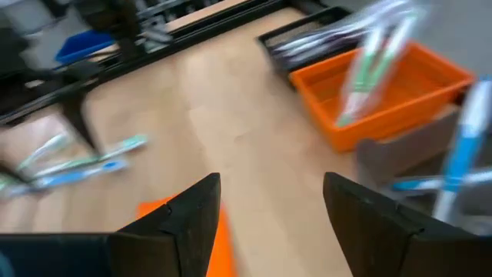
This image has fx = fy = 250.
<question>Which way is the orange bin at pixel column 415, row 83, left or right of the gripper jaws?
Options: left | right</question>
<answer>right</answer>
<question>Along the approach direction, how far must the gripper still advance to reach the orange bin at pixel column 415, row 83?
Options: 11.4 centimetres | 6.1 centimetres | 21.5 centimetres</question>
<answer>21.5 centimetres</answer>
